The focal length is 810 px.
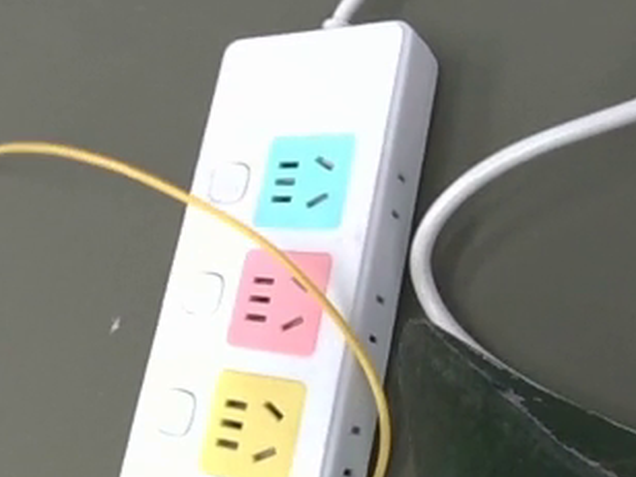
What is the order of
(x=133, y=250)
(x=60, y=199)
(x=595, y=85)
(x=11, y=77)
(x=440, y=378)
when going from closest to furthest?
(x=440, y=378) < (x=595, y=85) < (x=133, y=250) < (x=60, y=199) < (x=11, y=77)

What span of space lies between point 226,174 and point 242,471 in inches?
4.14

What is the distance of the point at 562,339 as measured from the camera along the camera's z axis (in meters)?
0.256

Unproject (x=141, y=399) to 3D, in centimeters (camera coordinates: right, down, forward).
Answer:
(-6.2, 5.6, 27.8)

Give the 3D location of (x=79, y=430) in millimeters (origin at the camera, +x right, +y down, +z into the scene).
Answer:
(-97, 79, 321)

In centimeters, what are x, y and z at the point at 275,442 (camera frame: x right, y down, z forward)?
(-1.3, 6.3, 24.9)

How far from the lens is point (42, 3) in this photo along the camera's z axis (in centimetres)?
41.9

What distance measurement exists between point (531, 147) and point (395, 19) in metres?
0.089

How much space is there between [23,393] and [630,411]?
23.8cm

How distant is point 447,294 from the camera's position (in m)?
0.276

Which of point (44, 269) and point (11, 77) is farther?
point (11, 77)

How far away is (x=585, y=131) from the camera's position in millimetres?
259

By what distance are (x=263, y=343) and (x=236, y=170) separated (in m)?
0.066

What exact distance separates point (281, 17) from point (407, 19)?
0.057 metres

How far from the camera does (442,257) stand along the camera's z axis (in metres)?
0.281

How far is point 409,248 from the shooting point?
0.938 ft

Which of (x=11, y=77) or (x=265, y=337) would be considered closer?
(x=265, y=337)

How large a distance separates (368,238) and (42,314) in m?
0.169

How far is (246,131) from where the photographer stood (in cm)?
29.5

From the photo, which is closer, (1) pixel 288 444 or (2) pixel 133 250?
(1) pixel 288 444

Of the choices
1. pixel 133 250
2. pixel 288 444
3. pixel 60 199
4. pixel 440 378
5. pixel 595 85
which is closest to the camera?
pixel 440 378

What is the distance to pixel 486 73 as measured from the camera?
29.6cm

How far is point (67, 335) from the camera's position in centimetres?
34.0
